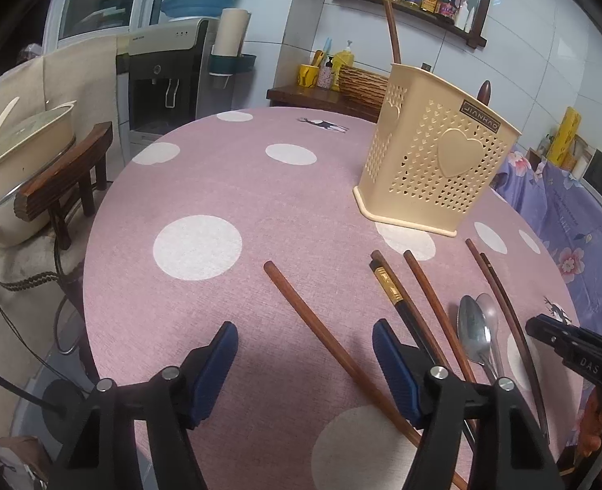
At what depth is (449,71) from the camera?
32.14 inches

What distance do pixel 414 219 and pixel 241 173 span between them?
195 mm

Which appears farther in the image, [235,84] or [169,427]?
[235,84]

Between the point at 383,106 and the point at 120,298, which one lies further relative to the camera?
the point at 383,106

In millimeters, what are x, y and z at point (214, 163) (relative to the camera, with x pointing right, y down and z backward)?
(-103, -98, -271)

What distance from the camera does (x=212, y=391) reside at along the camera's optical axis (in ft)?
0.24

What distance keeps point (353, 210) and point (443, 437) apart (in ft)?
0.74

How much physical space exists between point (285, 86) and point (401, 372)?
104.9 cm

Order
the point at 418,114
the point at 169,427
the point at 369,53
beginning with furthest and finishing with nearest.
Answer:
the point at 369,53 > the point at 418,114 > the point at 169,427

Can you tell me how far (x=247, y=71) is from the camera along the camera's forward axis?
685mm

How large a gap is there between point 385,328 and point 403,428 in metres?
0.07

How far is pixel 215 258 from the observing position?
170 mm

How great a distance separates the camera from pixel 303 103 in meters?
0.75

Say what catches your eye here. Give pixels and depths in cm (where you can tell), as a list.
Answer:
- water dispenser (163, 77)
- wooden stool (64, 170)
- cream perforated utensil holder (433, 165): 19.9 cm
- brown chopstick (325, 336): 14.0 cm
- table (224, 198): 22.4 cm

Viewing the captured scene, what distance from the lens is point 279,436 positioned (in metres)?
0.10

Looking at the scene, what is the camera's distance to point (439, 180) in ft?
0.69

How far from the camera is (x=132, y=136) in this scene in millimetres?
720

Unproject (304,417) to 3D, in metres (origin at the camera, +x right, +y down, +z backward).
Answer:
(0.001, 0.088, -0.105)
